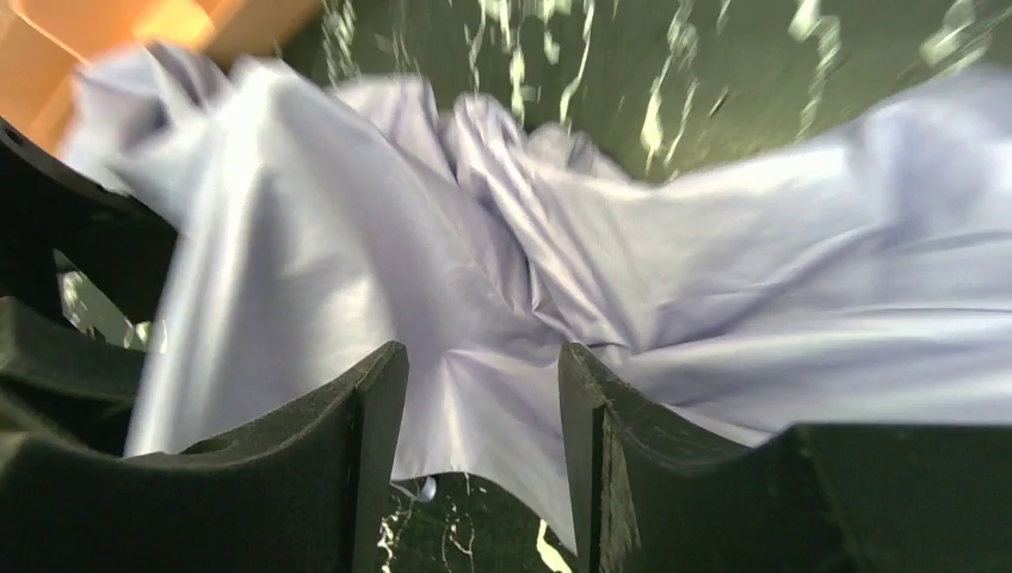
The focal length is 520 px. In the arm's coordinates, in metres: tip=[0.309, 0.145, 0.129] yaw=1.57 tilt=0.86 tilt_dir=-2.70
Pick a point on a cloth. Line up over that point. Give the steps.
Cloth: at (782, 287)
Spot straight below the gripper: (583, 306)
Error right in the image ≈ 0.080 m
Error up in the image ≈ 0.011 m
Image right, in the arm's axes = (cos(yaw), sin(yaw)) = (cos(1.57), sin(1.57)) = (0.001, 1.000)
Image up, in the arm's axes = (-sin(yaw), cos(yaw)) = (-1.000, 0.001)
Move = error right · image right + error up · image up = 0.080 · (0.001, 1.000) + 0.011 · (-1.000, 0.001) = (-0.011, 0.080) m
New position = tip + move = (0.309, 0.145) + (-0.011, 0.080) = (0.298, 0.225) m
Distance to move = √((-0.011)² + 0.080²) = 0.081 m
Lined up before the move (within 0.02 m)? 0.081 ≥ 0.02, so no
